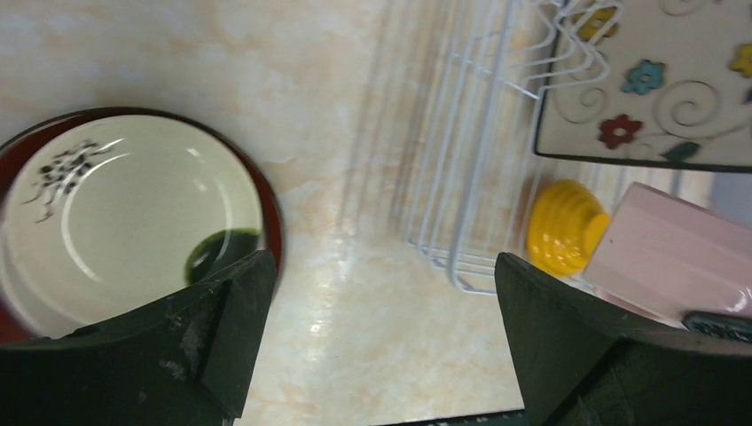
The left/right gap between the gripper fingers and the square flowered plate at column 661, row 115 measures 269 mm right.
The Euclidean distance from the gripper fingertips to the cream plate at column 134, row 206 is 219 mm.
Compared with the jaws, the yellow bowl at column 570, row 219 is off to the right.
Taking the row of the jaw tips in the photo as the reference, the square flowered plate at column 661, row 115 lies above it.
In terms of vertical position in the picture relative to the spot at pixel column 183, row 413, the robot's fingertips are further up.
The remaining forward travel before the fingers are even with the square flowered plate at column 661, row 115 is 226 mm.
